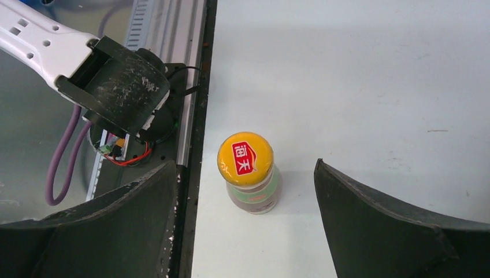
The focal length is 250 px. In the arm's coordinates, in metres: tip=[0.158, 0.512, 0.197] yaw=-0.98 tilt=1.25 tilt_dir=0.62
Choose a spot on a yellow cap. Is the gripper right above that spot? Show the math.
Yellow cap: pixel (245, 159)
Going straight down, the gripper lands at: (244, 167)
Offset right in the image ≈ 0.002 m
Offset up in the image ≈ 0.002 m
Image right, in the arm's axes = (cos(yaw), sin(yaw)) = (cos(-0.98), sin(-0.98)) = (0.557, -0.830)
Image up, in the arm's axes = (-sin(yaw), cos(yaw)) = (0.830, 0.557)
Move = offset right × image right + offset up × image up = 0.002 × (0.557, -0.830) + 0.002 × (0.830, 0.557) = (0.003, -0.001) m
Goal = tip + move = (0.158, 0.512) + (0.003, -0.001) = (0.161, 0.511) m
Length of the move = √(0.003² + (-0.001)²) = 0.003 m
Lined up (within 0.02 m)? 0.003 < 0.02, so yes
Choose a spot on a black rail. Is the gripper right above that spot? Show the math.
Black rail: pixel (193, 116)
Going straight down, the gripper lands at: (244, 167)
Offset right in the image ≈ -0.091 m
Offset up in the image ≈ 0.123 m
Image right, in the arm's axes = (cos(yaw), sin(yaw)) = (cos(-0.98), sin(-0.98)) = (0.557, -0.830)
Image up, in the arm's axes = (-sin(yaw), cos(yaw)) = (0.830, 0.557)
Move = offset right × image right + offset up × image up = -0.091 × (0.557, -0.830) + 0.123 × (0.830, 0.557) = (0.051, 0.144) m
Goal = tip + move = (0.158, 0.512) + (0.051, 0.144) = (0.209, 0.656) m
Length of the move = √(0.051² + 0.144²) = 0.153 m
Lined up (within 0.02 m)? 0.153 ≥ 0.02, so no
